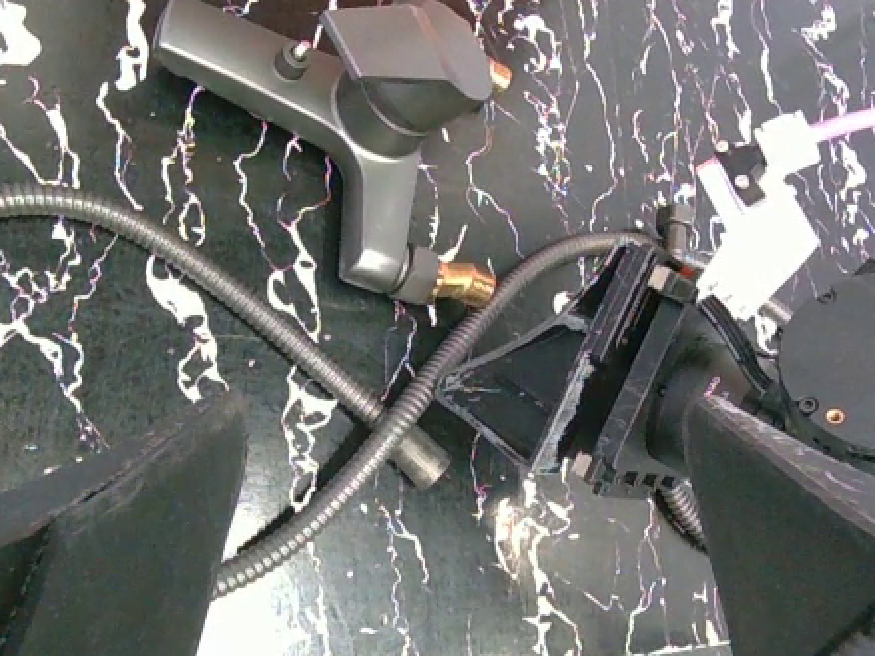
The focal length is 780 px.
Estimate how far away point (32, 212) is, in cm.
32.2
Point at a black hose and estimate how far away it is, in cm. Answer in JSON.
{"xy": [254, 563], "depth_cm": 32.6}
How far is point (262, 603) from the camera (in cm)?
33.2
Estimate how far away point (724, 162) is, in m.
0.315
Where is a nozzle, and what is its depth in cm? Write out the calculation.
Pixel: (461, 282)
Opposite edges: (436, 279), (495, 290)
Size in the image = √((495 - 436)² + (290 - 279)²) = 60 px
Physical size ≈ 3.2 cm
Distance from the camera = focal length × physical size / size in the image = 780 × 3.2 / 60 = 41.6 cm
